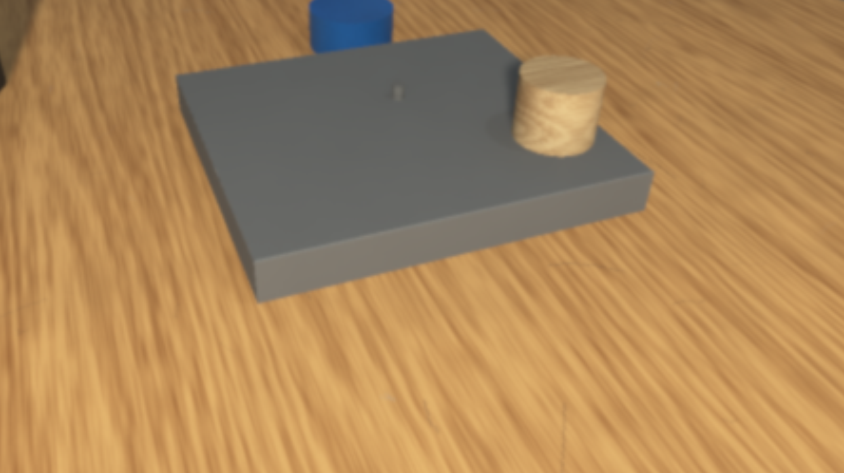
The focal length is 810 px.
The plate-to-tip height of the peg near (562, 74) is 1.0 inches.
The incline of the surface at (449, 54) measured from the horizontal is 0°.
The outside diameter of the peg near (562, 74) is 1.2 inches.
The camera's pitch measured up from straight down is 52°.
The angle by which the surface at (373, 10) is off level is 1°.
